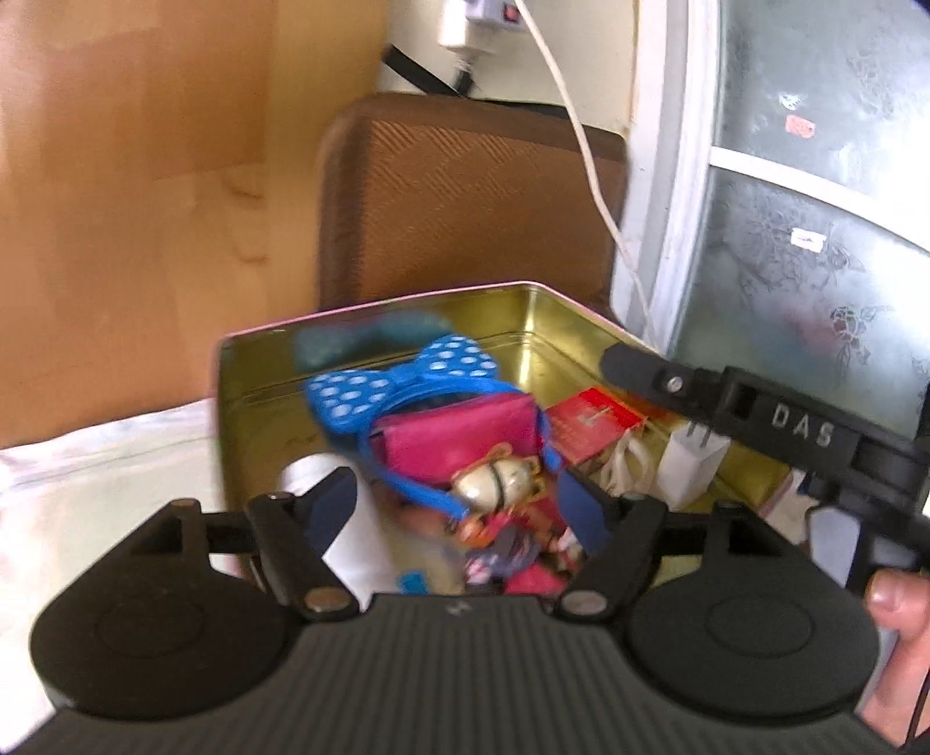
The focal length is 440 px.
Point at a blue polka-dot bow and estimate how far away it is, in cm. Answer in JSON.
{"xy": [343, 399], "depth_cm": 32.5}
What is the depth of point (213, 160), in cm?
25.8
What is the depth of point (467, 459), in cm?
26.3
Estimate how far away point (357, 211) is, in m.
0.334
